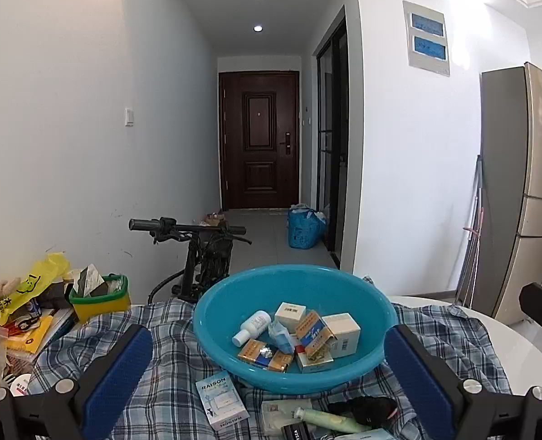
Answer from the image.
Operator: From where this photo was taken, how far away is the plaid cloth near (161,401)? Round it.
Robot: ~31cm
Operator: The RAISON box near (221,399) or the green tub near (102,304), farther from camera?
Robot: The green tub
Operator: From the camera's viewpoint, is the pale green tube near (333,420) closer in than pixel (461,367)?
Robot: Yes
Operator: how much behind the yellow bag near (33,280) is the bicycle near (197,252)
Round it.
Robot: ~47cm
Operator: What's the additional depth of pixel (251,286) compared with the blue basin near (365,366)? Round it.
Robot: ~26cm
